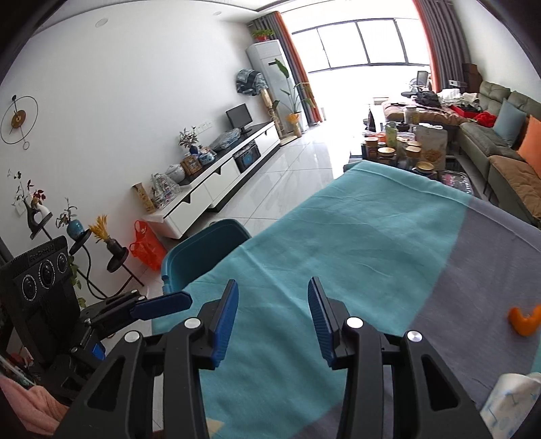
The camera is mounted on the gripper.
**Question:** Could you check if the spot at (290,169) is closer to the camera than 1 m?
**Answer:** no

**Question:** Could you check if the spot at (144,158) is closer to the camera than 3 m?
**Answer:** yes

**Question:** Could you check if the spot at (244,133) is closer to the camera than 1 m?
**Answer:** no

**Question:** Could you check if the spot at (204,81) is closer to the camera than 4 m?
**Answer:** yes

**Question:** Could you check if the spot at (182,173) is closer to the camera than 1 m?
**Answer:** no

